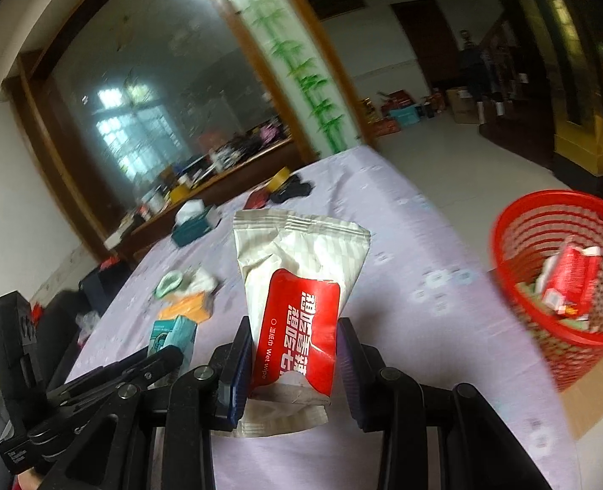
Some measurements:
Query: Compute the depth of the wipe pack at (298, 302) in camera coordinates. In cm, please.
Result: The depth is 10.8 cm.
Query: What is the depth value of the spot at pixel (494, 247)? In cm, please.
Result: 19.0 cm from the camera.
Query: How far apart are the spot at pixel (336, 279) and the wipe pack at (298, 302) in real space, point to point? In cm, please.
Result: It comes to 2.0 cm.
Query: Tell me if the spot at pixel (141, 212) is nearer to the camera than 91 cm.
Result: No.
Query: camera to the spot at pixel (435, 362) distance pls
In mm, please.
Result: Around 165 mm.
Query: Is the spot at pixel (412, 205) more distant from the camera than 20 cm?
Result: Yes.
